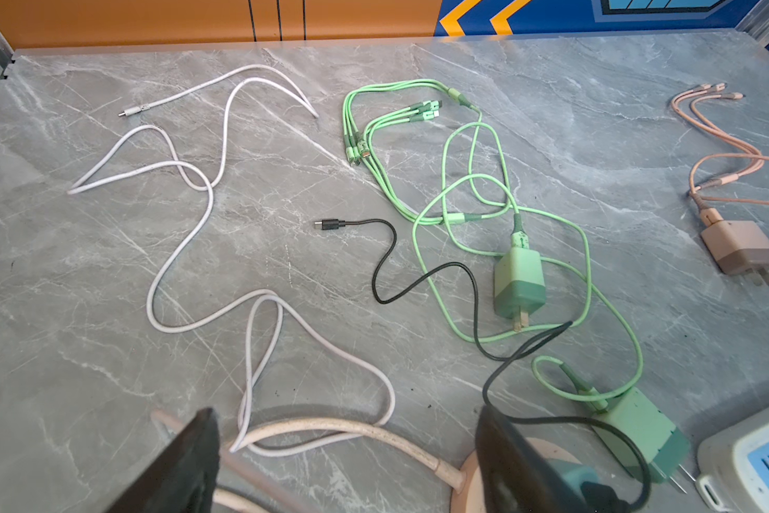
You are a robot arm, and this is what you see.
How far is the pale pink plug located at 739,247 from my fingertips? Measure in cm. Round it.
44 cm
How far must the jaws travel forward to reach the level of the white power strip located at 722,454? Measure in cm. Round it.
9 cm
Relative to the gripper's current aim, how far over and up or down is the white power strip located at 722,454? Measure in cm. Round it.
right: 26 cm; down: 16 cm
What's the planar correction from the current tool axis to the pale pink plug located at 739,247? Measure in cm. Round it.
right: 37 cm; down: 8 cm
